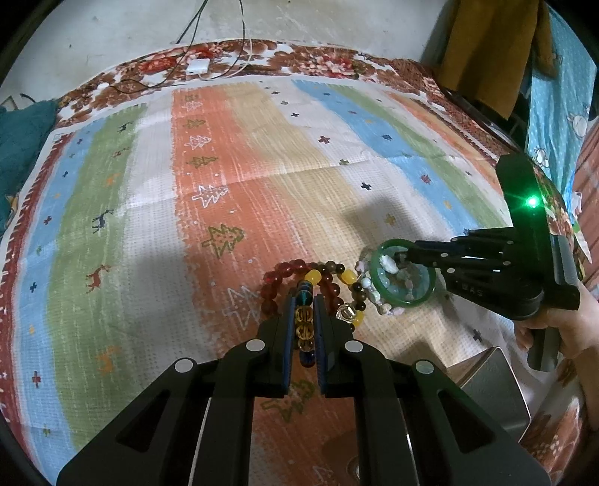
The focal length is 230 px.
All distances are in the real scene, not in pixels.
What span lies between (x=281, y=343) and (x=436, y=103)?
3.727 ft

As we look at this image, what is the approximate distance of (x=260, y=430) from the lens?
124 mm

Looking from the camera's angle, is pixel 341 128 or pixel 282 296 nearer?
pixel 282 296

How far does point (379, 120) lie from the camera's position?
44.8 centimetres

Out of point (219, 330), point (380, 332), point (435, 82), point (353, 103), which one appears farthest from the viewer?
point (435, 82)

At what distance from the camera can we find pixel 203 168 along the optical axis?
264 mm

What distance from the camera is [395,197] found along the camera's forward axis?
293 millimetres

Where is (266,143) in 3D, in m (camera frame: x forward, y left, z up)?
(0.318, 0.055, 0.156)

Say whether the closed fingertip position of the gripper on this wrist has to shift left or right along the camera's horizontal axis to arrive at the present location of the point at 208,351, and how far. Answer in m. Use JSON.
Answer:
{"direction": "left", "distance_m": 0.071}

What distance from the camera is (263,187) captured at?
0.857 feet

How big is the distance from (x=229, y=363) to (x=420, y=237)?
265mm

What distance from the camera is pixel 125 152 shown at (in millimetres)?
265

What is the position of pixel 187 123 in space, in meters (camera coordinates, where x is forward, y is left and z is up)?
(0.327, 0.204, 0.219)

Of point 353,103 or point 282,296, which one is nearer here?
point 282,296

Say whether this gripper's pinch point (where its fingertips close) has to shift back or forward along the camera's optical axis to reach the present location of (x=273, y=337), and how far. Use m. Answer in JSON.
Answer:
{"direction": "back", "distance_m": 0.049}

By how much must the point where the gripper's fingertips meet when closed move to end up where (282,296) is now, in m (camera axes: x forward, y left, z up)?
(0.059, 0.017, -0.006)

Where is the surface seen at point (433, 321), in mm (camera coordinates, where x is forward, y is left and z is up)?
(195, -130, -74)

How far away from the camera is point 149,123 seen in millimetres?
316

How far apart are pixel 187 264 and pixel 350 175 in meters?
0.233

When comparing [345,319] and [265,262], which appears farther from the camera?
[265,262]

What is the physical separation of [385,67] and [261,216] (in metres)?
1.015

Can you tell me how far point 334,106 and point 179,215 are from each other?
0.420 meters

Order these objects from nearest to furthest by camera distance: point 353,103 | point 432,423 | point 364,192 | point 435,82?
point 432,423 < point 364,192 < point 353,103 < point 435,82

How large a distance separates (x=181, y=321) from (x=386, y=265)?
19.2 cm

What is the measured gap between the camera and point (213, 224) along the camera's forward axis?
21.9 cm

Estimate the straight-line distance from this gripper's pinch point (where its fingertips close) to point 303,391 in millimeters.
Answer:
75

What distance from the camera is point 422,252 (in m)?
0.204
